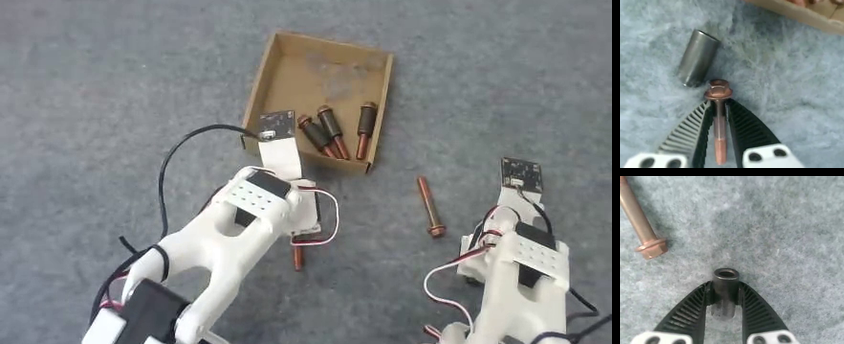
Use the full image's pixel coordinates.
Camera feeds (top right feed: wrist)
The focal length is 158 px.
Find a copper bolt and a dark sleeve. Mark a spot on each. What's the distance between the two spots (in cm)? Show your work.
Copper bolt: pixel (719, 118), depth ≈ 11.5 cm
Dark sleeve: pixel (698, 58), depth ≈ 9.6 cm
Gap in the image plane ≈ 4.2 cm
Depth gap = 11.5 - 9.6 = 1.9 cm
Straight-line distance = √(gap in the image plane² + depth gap²) = √(4.2² + 1.9²) = 4.6 cm
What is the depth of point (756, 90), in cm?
11.9
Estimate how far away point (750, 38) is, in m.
0.11
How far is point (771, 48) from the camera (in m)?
0.11
